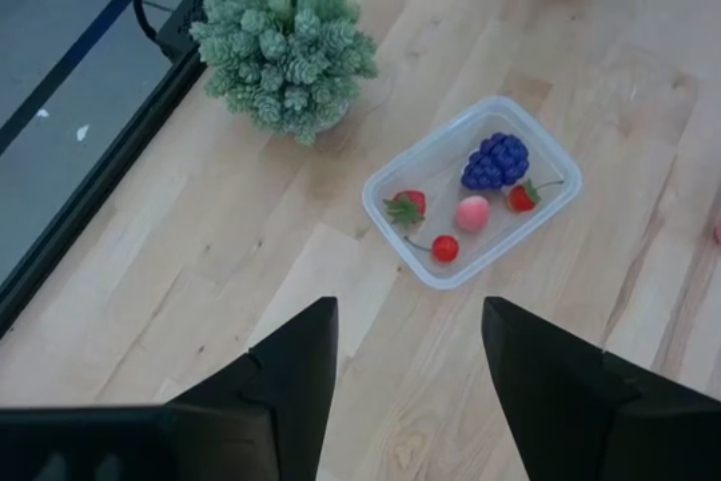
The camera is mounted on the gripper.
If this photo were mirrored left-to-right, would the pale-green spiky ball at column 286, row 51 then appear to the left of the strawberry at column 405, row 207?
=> no
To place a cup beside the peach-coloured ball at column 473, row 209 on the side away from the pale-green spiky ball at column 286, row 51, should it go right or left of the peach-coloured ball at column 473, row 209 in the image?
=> right
